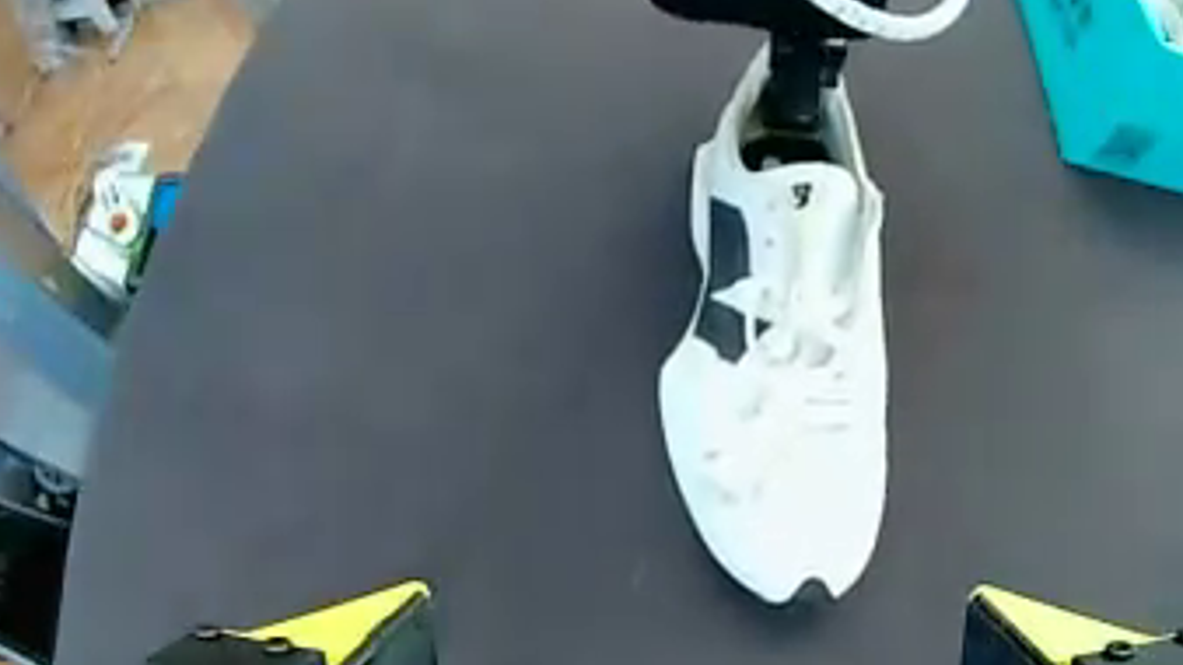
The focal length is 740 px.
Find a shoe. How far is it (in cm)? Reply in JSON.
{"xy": [771, 383], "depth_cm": 33.3}
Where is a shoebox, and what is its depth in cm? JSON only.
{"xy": [1146, 110], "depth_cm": 44.2}
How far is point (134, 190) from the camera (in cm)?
83.2
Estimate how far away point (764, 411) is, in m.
0.330
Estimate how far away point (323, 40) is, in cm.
48.3
